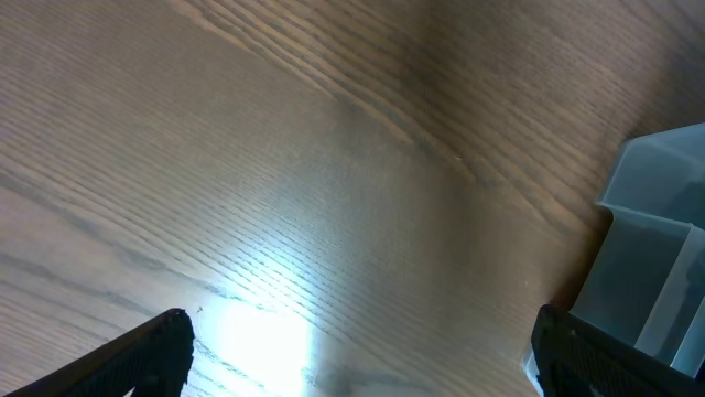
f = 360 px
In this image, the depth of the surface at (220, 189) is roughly 29.9 cm.
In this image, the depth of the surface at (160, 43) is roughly 28.5 cm.
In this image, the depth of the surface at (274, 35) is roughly 29.0 cm.
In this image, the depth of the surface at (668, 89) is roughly 31.2 cm.
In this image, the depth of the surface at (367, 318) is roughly 31.6 cm.
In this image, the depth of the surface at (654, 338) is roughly 23.1 cm.
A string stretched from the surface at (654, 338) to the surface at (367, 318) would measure 20.4 cm.
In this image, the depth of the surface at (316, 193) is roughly 30.4 cm.
